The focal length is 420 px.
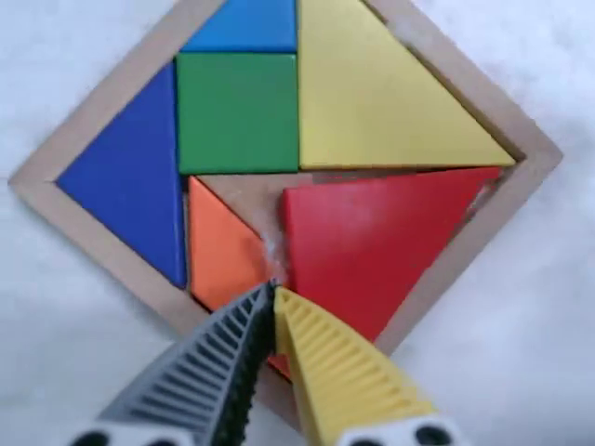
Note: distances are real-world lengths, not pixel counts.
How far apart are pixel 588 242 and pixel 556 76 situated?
58 millimetres

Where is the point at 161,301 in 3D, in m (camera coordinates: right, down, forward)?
(-0.041, 0.023, 0.128)

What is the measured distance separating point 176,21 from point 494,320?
0.139 meters

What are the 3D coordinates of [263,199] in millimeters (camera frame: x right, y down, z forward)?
(-11, -8, 131)

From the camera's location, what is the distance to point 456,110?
0.434 feet

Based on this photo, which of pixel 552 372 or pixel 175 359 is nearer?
pixel 175 359

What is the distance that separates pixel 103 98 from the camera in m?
0.125

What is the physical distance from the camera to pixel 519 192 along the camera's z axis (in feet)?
0.441

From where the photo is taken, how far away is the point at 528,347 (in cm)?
14.2

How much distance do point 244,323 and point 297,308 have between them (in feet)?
0.049

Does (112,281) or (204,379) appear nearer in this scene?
(204,379)

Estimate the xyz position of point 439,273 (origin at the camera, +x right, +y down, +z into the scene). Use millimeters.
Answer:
(45, 16, 134)

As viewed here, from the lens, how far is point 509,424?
14.1 cm

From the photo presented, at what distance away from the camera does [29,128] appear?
13.0cm

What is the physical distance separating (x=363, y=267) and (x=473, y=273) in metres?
0.039

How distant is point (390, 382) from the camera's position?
0.295 feet

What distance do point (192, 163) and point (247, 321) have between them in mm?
50

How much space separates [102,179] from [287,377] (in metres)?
0.082

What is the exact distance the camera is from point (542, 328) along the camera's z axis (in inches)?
5.61

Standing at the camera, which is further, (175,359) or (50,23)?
(50,23)

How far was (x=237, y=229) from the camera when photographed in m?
0.129
